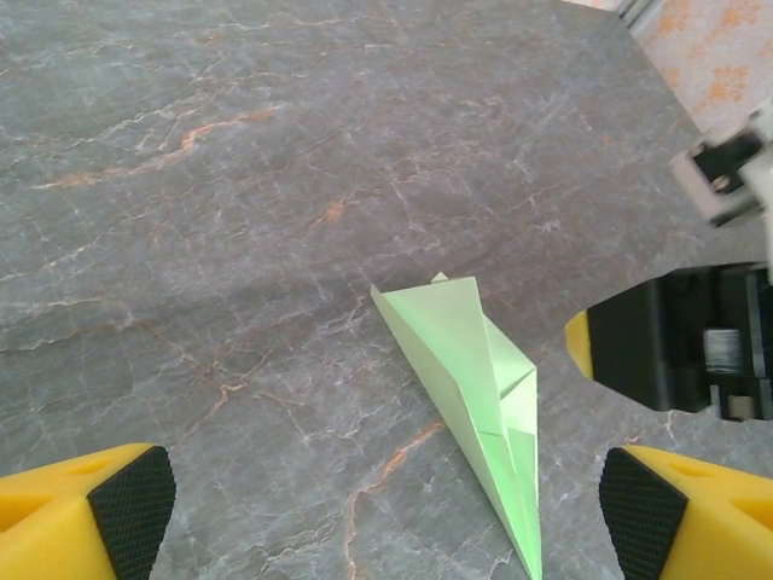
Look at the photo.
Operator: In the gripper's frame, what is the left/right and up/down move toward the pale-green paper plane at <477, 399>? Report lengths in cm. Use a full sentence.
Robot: Aligning the claw with the pale-green paper plane at <477, 399> in the tool frame takes 5.7 centimeters to the right and 11.9 centimeters down.
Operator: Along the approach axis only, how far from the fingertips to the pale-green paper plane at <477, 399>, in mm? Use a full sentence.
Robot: Projected onto the approach axis, the distance from the fingertips to the pale-green paper plane at <477, 399> comes to 170 millimeters.
